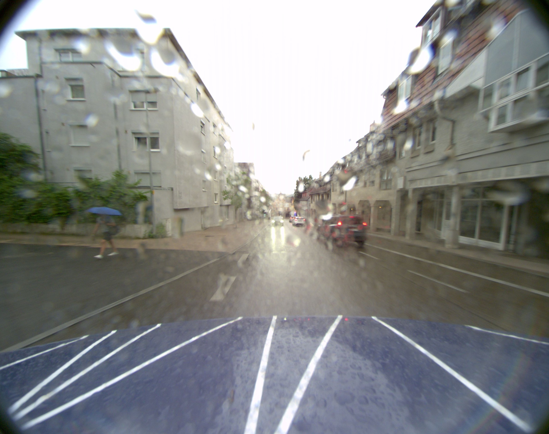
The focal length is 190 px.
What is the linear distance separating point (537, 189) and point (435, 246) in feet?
13.8

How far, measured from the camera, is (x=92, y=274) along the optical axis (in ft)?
17.7

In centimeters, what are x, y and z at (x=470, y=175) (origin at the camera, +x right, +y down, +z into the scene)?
(851, -188, 840)

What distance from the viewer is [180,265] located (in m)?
6.69

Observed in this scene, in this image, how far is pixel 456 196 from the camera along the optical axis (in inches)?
358

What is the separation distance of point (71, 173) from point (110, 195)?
193 inches

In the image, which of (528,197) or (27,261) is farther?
(528,197)

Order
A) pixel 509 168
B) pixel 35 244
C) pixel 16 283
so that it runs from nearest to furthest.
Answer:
pixel 16 283 → pixel 509 168 → pixel 35 244

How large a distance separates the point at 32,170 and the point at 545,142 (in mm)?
23021

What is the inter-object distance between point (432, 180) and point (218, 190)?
21029mm

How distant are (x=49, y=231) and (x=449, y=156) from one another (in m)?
20.5

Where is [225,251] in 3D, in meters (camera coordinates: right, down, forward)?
(-2.41, 1.56, 9.20)

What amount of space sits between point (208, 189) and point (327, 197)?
22206mm

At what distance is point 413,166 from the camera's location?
11.5 meters

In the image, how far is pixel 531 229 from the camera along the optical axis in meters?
8.09

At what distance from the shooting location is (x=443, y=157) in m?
9.47

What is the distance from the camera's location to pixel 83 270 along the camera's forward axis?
18.6 feet

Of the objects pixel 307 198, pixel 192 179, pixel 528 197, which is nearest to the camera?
pixel 528 197

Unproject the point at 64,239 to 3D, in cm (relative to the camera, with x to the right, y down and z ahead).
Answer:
(-1095, 104, 1001)

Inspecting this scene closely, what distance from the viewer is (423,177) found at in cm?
1100

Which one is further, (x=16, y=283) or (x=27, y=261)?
(x=27, y=261)

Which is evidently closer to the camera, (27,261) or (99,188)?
(27,261)

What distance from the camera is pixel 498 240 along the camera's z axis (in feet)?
34.7
